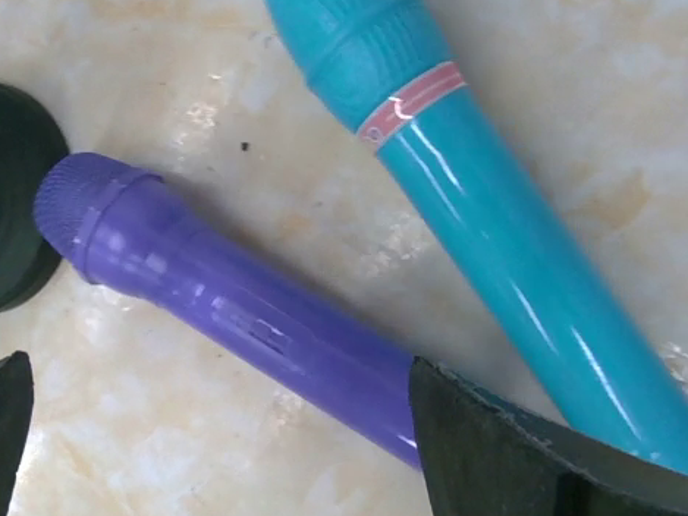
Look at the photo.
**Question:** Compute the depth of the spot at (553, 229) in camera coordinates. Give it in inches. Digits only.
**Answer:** 8.0

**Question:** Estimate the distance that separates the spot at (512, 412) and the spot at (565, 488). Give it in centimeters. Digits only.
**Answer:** 2.8

